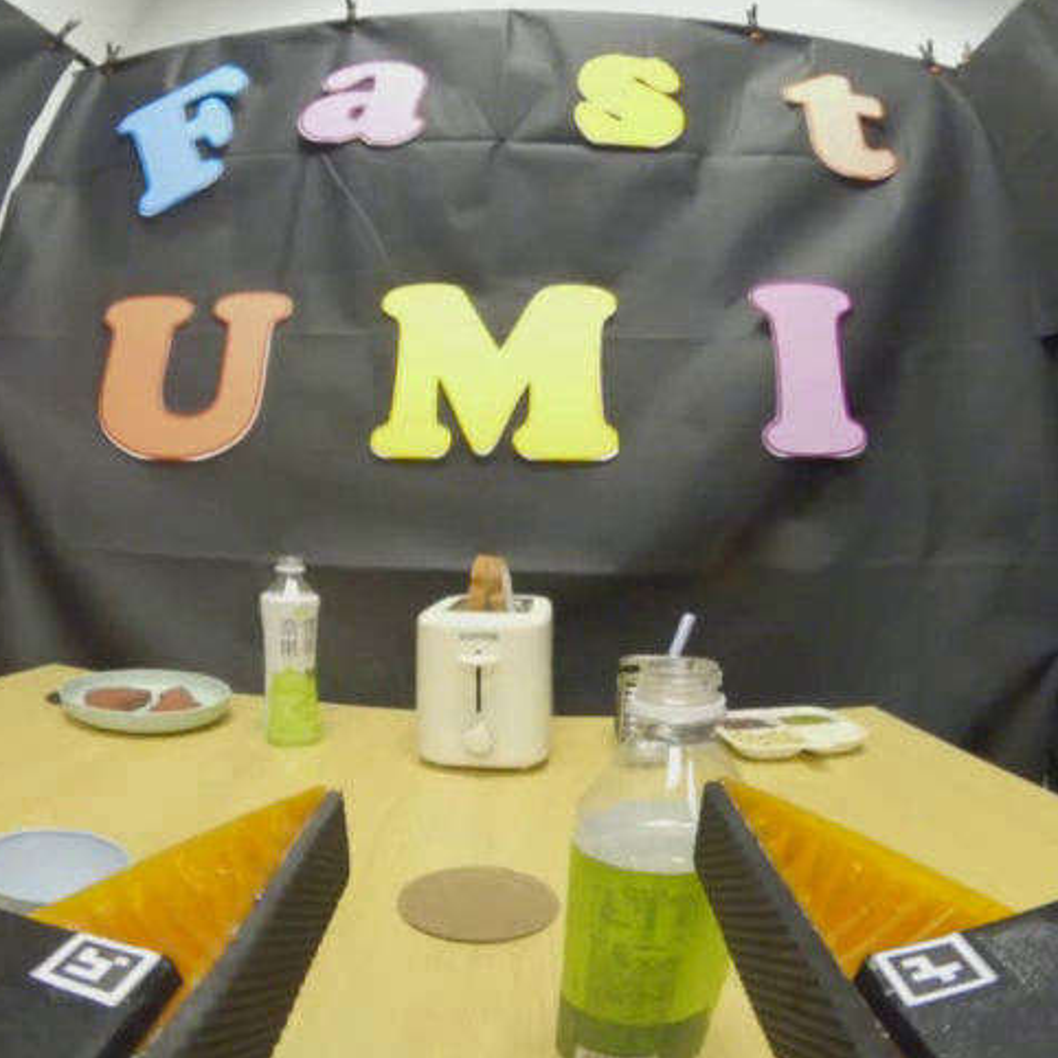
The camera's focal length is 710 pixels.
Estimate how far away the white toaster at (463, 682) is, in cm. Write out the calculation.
Physical span ≈ 12.3 cm
Edge pixels: (415, 682), (549, 682)
Span in the image = 549 - 415 = 134 px
Distance = focal length * physical span / span in the image = 710 * 12.3 / 134 = 65.2 cm
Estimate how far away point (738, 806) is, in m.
0.133
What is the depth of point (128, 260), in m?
0.989
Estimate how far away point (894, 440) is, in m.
0.927
